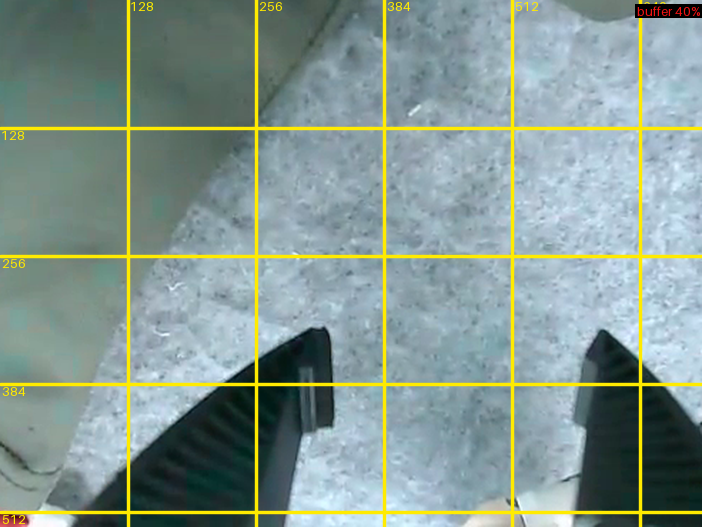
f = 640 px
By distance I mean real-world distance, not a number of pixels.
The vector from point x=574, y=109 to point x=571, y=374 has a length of 94 mm.
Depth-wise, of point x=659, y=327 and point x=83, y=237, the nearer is point x=83, y=237.
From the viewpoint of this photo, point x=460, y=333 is 195 mm away.
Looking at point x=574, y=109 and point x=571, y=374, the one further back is point x=571, y=374.
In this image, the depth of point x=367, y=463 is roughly 223 mm.
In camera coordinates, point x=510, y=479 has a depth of 233 mm.
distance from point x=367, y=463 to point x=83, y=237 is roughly 120 mm
